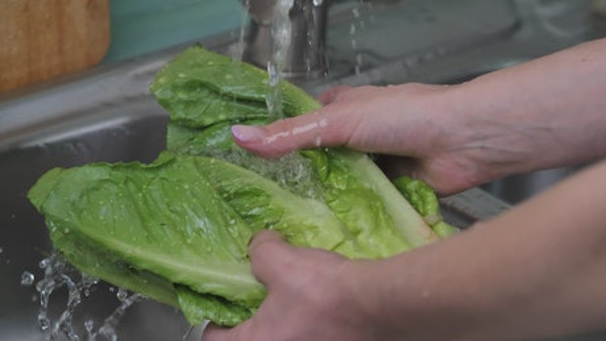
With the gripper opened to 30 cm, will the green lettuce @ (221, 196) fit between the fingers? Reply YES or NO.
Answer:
YES
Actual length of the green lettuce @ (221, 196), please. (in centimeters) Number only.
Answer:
23
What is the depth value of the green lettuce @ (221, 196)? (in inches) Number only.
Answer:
38
